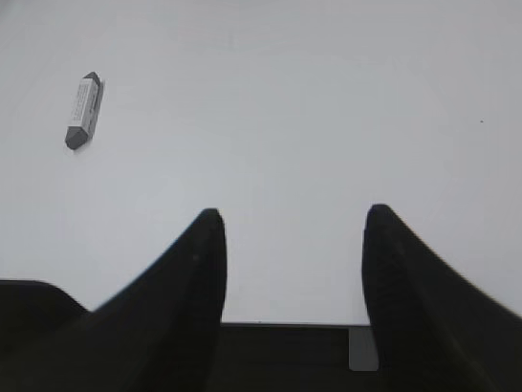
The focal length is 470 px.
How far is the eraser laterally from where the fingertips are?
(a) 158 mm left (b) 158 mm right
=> a
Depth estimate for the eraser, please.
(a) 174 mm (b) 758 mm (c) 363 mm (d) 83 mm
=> c
